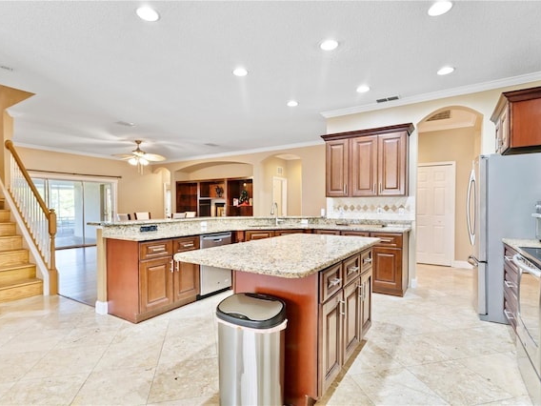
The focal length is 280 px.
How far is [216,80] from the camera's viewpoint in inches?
134

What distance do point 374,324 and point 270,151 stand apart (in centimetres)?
526

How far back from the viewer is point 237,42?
2573 mm

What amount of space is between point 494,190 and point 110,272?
4150 millimetres

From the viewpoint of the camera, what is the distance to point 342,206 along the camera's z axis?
469 cm

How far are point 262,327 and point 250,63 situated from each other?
102 inches

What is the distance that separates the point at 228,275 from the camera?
13.0ft

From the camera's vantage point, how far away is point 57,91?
372 cm

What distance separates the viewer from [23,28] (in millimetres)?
2342

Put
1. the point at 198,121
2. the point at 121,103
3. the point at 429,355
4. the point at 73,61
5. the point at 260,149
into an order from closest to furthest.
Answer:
the point at 429,355, the point at 73,61, the point at 121,103, the point at 198,121, the point at 260,149

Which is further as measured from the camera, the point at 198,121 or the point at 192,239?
the point at 198,121

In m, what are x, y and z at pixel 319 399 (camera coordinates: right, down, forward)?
(0.30, 1.22, 1.77)

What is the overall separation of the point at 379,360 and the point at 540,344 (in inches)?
39.3

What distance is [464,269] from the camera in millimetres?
5130

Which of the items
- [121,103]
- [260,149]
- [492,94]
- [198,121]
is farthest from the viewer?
[260,149]

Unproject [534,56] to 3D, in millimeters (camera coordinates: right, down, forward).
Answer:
(2631, -1456, 2840)

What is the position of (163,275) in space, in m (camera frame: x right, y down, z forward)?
(-1.19, 0.81, 3.16)

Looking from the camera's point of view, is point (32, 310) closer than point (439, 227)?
Yes

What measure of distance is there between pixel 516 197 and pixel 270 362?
9.31 ft

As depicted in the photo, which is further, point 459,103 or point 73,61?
point 459,103

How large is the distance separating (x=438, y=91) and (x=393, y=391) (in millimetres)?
3534

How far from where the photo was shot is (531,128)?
2787mm

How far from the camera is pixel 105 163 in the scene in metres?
8.36
